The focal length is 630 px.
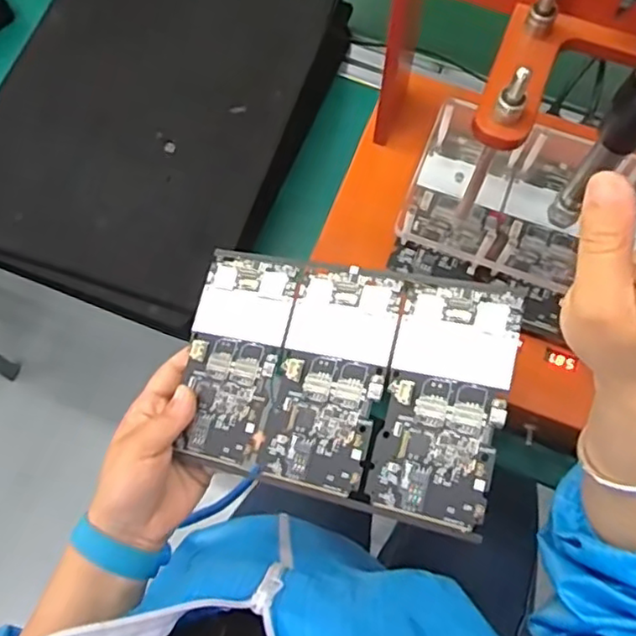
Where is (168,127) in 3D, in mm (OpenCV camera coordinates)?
(-127, -162, 536)

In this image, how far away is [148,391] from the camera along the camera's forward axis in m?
0.415

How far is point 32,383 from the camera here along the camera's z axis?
4.268 feet

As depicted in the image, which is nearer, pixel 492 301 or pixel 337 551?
pixel 492 301

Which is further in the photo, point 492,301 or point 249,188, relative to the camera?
point 249,188

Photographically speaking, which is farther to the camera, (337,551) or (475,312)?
(337,551)

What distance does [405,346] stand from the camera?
1.224 feet

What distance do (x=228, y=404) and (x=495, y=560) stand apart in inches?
13.30

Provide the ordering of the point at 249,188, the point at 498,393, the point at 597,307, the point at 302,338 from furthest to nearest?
the point at 249,188 > the point at 302,338 > the point at 498,393 > the point at 597,307

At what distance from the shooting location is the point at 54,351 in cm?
132.3

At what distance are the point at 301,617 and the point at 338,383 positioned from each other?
0.129m

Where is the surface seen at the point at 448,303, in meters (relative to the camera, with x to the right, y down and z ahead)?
(0.077, -0.009, 0.371)

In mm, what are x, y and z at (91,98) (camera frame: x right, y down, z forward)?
(-192, -185, 532)

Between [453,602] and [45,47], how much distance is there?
21.33 inches

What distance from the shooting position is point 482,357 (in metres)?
0.357

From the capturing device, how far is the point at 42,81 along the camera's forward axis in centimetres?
53.5

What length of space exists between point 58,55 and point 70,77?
0.026m

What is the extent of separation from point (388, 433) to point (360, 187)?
0.750 feet

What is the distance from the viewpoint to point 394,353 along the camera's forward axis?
1.228 feet

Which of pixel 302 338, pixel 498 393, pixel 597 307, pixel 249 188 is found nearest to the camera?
pixel 597 307

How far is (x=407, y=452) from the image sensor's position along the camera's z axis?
0.357 metres

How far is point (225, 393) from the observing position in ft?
1.325

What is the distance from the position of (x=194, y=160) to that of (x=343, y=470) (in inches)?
11.65
